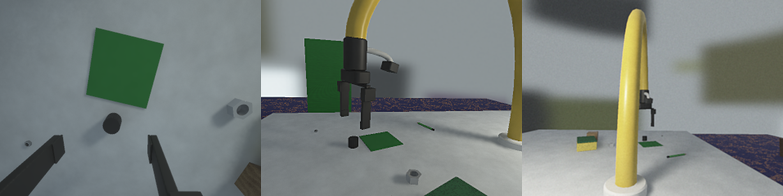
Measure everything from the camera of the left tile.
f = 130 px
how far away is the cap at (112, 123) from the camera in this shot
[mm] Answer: Approximately 186 mm.
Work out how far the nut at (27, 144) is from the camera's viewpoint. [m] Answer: Approximately 0.22 m.
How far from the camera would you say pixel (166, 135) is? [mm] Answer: Approximately 212 mm.
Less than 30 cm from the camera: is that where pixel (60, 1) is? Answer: Yep.
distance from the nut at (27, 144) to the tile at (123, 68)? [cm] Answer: Approximately 21 cm.
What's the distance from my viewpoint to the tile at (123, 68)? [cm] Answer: Approximately 19 cm.
